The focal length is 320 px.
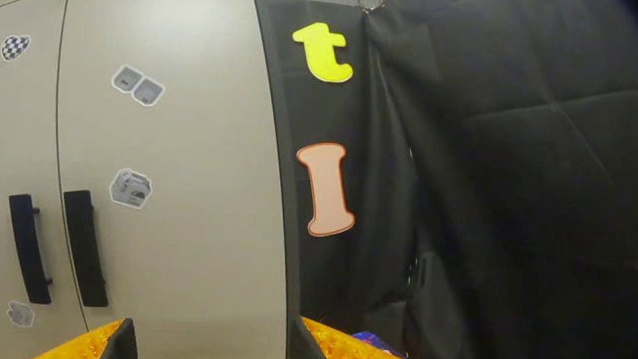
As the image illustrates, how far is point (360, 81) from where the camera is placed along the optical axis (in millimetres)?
933

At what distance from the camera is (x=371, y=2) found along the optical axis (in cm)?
106.4

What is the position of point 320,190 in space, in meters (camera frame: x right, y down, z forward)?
(0.005, 0.034, 0.893)

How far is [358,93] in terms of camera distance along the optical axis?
3.045 feet

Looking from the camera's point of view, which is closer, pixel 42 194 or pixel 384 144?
pixel 42 194

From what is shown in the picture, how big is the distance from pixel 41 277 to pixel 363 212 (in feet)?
2.679

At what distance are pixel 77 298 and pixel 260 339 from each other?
21.6cm

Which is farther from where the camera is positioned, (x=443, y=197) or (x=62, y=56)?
(x=443, y=197)

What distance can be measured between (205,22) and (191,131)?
145mm

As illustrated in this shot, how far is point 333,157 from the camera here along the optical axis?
35.38 inches

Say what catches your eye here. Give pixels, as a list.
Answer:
- black cloth wall [513,175]

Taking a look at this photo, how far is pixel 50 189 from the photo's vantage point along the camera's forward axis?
0.742ft

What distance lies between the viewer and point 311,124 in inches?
35.08

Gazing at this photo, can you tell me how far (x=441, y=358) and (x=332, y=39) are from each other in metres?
1.131

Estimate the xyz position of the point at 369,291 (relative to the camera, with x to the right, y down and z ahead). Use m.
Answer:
(0.175, 0.378, 0.910)

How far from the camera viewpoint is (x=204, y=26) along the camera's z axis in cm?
29.0

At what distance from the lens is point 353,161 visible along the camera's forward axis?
917 millimetres
